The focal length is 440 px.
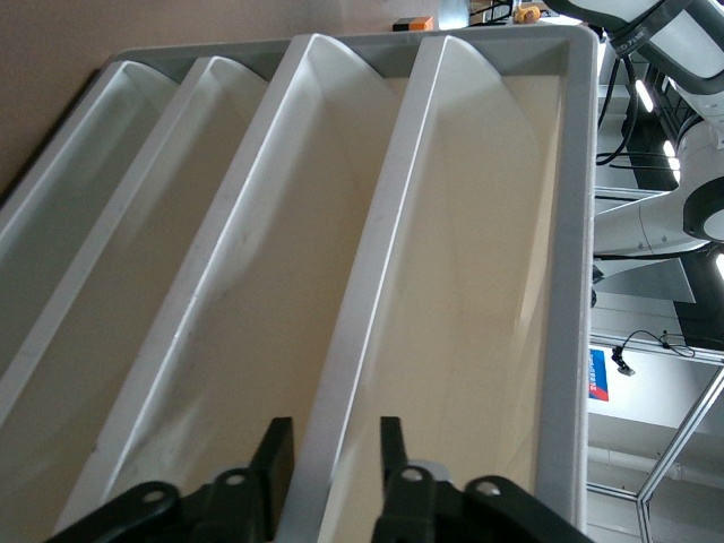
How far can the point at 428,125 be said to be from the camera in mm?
198

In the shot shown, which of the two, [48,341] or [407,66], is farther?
[407,66]

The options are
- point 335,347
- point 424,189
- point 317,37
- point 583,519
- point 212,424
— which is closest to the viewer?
point 583,519

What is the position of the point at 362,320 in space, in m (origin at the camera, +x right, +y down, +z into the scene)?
(-0.001, 0.015, 0.151)

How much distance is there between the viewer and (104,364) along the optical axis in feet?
0.639

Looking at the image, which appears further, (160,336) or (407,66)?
(407,66)

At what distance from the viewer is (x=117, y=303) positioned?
0.663 ft

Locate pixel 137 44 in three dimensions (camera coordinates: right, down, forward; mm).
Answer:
(-161, -163, 306)

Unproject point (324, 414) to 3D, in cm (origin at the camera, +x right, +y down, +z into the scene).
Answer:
(-1.3, 4.3, 13.6)

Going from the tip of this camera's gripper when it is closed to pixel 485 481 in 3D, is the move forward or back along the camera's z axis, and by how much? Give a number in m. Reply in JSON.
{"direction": "back", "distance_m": 0.053}

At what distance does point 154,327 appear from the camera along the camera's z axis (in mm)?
159

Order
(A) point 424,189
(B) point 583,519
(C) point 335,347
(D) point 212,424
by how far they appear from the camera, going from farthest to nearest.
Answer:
(A) point 424,189 > (D) point 212,424 > (C) point 335,347 > (B) point 583,519

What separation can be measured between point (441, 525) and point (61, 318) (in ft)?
0.578

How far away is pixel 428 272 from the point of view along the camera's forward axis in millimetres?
204

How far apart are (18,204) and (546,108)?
0.914 feet

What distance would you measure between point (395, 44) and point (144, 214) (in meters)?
0.153

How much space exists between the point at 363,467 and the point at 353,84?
191 millimetres

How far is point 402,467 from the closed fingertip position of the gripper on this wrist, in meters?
0.048

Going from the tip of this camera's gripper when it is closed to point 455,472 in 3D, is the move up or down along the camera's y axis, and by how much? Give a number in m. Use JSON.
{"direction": "down", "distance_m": 0.051}

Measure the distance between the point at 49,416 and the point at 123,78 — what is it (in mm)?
207

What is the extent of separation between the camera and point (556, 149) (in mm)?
177

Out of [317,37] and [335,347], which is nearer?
[335,347]

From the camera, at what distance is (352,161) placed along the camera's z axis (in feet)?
0.869

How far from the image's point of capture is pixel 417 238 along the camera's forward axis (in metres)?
0.195

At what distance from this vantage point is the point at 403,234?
7.07 inches

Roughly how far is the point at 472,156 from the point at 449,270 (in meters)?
0.059

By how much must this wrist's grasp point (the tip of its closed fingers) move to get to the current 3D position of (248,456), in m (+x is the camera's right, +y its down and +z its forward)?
(-0.040, 0.016, 0.024)
